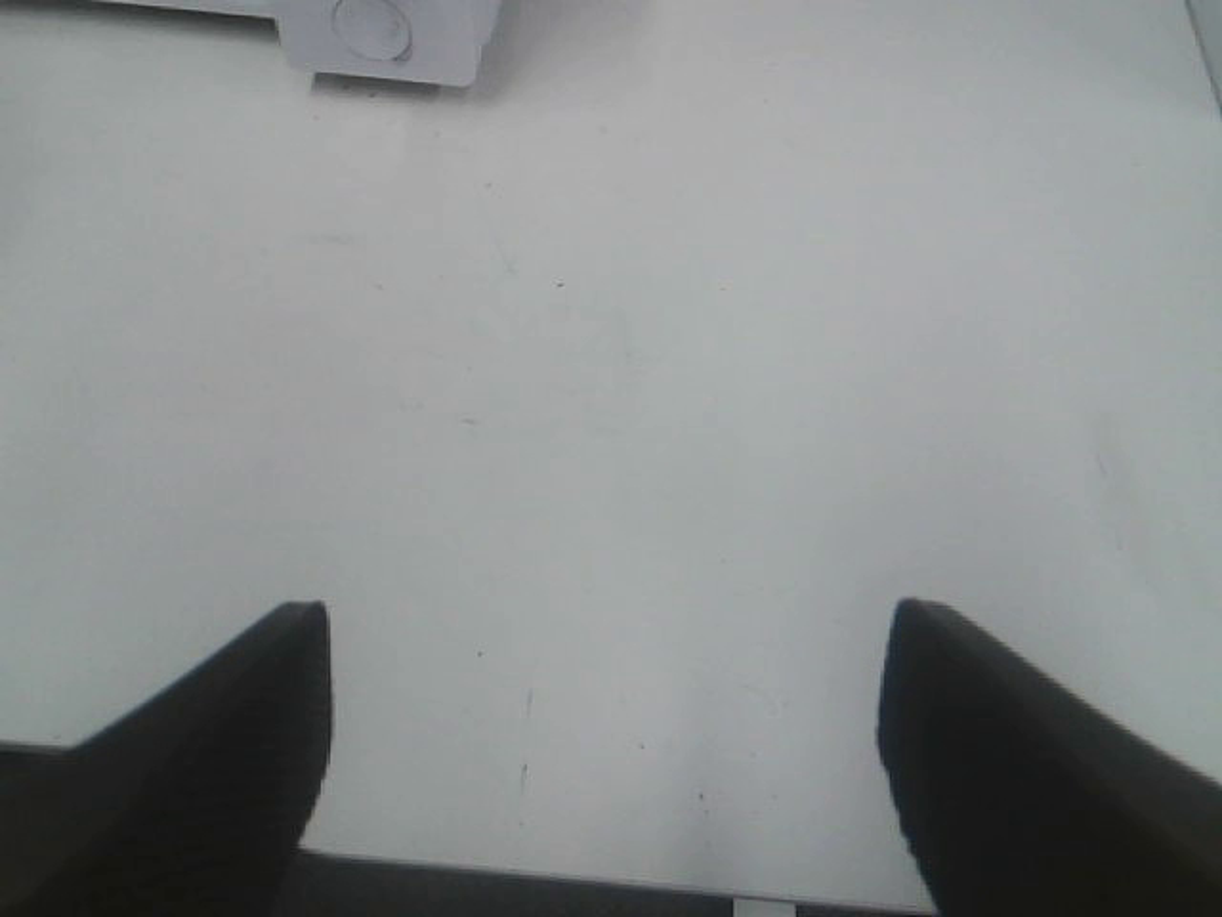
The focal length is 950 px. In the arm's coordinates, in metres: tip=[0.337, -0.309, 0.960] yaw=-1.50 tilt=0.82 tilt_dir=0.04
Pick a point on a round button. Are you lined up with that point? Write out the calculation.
Round button: at (375, 29)
Where the gripper would land if lowered vertically: (574, 807)
Offset right in the image ≈ -0.095 m
Offset up in the image ≈ 0.331 m
Image right, in the arm's axes = (cos(yaw), sin(yaw)) = (cos(-1.50), sin(-1.50)) = (0.071, -0.997)
Image up, in the arm's axes = (-sin(yaw), cos(yaw)) = (0.997, 0.071)
Move = offset right × image right + offset up × image up = -0.095 × (0.071, -0.997) + 0.331 × (0.997, 0.071) = (0.323, 0.118) m
New position = tip + move = (0.337, -0.309) + (0.323, 0.118) = (0.660, -0.191) m
Distance to move = √(0.323² + 0.118²) = 0.344 m
Lined up (within 0.02 m)? 0.344 ≥ 0.02, so no
